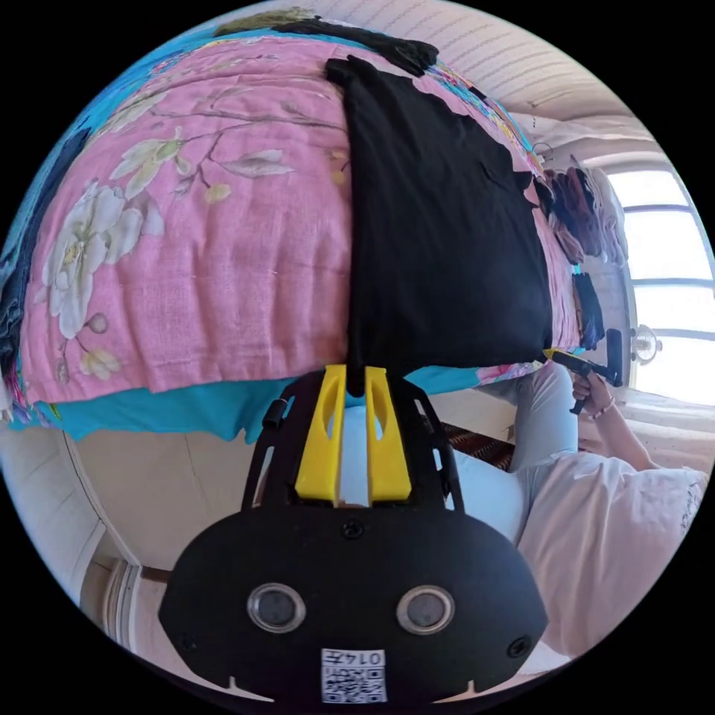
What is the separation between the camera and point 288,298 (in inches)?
6.07

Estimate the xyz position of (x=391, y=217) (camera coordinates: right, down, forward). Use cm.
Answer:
(3.0, -14.4, 17.6)

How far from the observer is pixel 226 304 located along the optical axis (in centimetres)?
13.3

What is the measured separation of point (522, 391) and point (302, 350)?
2.480 ft

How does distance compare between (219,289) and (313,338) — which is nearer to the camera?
(219,289)

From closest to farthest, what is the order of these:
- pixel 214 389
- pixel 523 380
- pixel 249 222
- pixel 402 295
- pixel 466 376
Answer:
pixel 249 222, pixel 214 389, pixel 402 295, pixel 466 376, pixel 523 380

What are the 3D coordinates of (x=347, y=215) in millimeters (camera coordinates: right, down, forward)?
(-13, -137, 165)

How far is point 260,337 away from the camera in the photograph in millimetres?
153

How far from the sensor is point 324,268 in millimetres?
162

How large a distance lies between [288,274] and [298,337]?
0.167 ft

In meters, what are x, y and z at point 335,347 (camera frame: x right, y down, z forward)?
(-0.023, -0.015, 0.185)

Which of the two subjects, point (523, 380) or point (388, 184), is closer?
point (388, 184)

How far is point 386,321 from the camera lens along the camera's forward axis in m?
0.193

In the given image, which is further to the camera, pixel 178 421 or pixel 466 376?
pixel 466 376

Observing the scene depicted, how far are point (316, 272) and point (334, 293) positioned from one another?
22mm

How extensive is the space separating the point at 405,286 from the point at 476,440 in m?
0.645

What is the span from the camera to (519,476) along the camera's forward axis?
0.362m

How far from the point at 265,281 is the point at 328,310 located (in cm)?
5.6

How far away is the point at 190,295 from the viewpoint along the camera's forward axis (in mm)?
118

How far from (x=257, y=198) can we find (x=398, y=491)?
0.212m

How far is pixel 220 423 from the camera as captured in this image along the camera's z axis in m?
0.183

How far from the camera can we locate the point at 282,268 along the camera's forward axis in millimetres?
147

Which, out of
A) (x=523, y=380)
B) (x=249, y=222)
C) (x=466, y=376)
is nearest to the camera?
(x=249, y=222)
